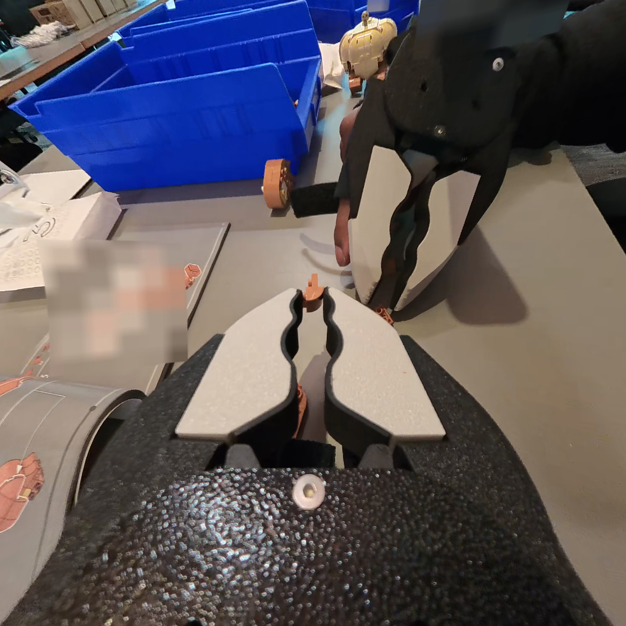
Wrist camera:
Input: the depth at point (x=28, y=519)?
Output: Close to 13.1 cm.
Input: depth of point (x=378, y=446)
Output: Roughly 6.0 cm from the viewpoint.
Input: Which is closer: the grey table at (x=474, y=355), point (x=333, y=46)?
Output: The closer one is the grey table at (x=474, y=355).
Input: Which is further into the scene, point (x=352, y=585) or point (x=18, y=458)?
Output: Probably point (x=18, y=458).
